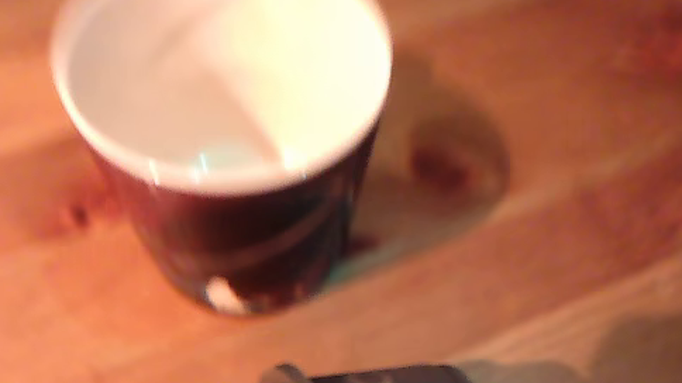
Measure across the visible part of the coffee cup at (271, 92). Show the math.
Real span ≈ 8.0 cm
Edges: (112, 184), (386, 27)
Span in the image = √((386 − 112)² + (184 − 27)²) = 316 px
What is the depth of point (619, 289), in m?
0.227
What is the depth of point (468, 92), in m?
0.268
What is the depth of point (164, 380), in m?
0.201
